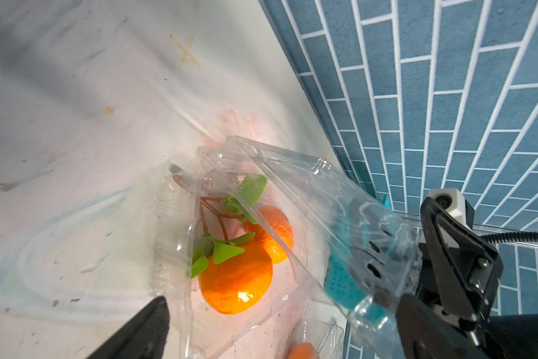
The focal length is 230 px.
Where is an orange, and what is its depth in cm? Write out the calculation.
Location: (236, 281)
Edges: (229, 259), (249, 307)
Size in pixels = sqrt((249 - 229)^2 + (307 - 259)^2) = 52 px
Physical size: about 3.9 cm
Depth = focal length * physical size / size in pixels = 230 * 3.9 / 52 = 17.2 cm
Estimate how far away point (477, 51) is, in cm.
27.4
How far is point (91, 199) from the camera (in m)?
0.14
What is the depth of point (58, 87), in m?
0.13
